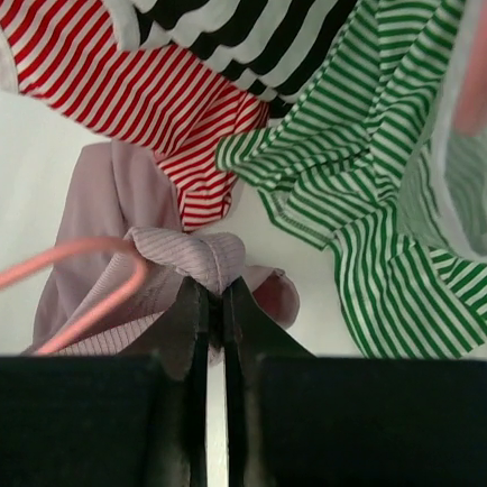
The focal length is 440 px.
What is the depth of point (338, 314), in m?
0.376
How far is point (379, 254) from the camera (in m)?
0.354
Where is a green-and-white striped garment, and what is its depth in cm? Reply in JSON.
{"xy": [328, 170], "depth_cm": 37.7}
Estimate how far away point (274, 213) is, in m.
0.414
